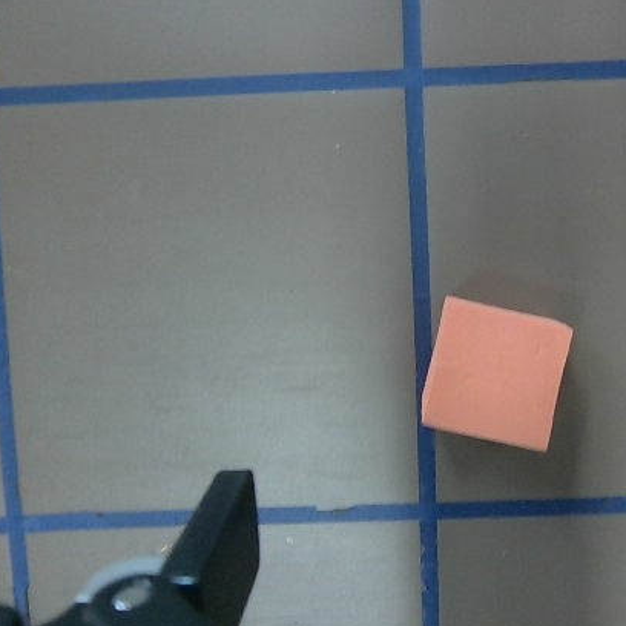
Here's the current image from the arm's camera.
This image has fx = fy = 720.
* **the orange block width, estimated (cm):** 6.1
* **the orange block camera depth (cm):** 34.0
